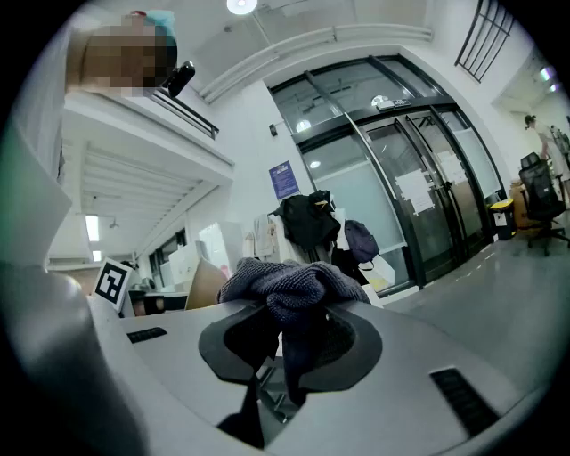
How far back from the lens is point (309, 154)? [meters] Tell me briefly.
The range from the camera to point (309, 154) is 2.01m.
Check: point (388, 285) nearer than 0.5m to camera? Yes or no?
no
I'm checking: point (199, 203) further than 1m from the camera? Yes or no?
yes
